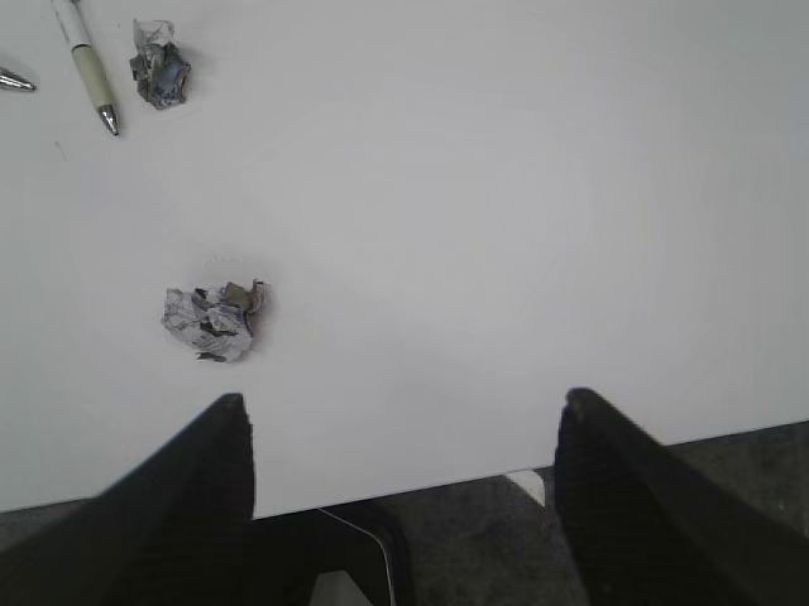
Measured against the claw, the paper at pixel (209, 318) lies left.
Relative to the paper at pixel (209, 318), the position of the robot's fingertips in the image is lower.
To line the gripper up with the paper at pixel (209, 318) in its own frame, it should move 0.09 m to the left and 0.07 m down.
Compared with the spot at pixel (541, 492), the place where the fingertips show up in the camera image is higher.
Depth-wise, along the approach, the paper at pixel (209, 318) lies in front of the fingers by 0.18 m.
